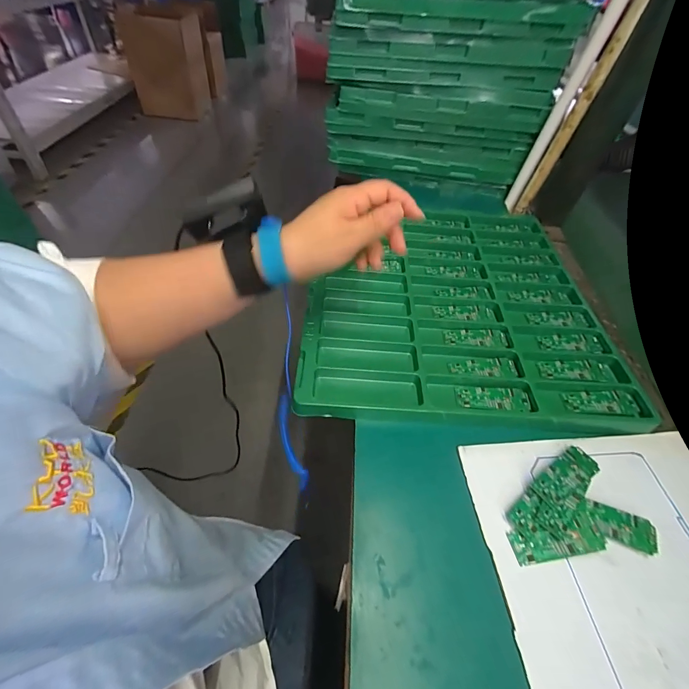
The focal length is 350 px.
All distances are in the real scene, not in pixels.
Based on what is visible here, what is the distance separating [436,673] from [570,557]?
0.446 feet

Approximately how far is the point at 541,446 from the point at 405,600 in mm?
193

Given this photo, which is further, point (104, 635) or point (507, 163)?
point (507, 163)

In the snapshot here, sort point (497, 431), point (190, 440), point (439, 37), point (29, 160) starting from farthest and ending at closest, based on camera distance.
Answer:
point (29, 160), point (190, 440), point (439, 37), point (497, 431)

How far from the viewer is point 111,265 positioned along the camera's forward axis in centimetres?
30.4

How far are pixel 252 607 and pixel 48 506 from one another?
213mm

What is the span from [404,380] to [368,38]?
50.9cm

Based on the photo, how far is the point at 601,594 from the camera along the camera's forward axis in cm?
26.5

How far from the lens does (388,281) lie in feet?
1.591

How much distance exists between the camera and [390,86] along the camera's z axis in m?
0.565

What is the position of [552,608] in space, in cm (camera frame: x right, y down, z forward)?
(15.5, 19.7, 26.0)

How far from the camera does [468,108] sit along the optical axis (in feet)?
1.858

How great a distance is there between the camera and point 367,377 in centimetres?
38.1

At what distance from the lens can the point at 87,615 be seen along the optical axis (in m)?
0.153

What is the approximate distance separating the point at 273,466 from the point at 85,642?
0.781m

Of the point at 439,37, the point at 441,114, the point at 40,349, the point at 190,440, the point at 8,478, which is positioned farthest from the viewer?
the point at 190,440

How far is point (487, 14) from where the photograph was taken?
0.486 m

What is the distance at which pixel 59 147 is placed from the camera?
2095 mm

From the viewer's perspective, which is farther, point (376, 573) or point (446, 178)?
point (446, 178)

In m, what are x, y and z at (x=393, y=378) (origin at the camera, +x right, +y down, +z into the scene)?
(0.053, 0.037, 0.380)

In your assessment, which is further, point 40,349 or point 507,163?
point 507,163

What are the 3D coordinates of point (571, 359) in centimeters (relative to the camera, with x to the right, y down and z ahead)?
(26.6, 1.7, 40.8)

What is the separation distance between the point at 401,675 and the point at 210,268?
33.0cm
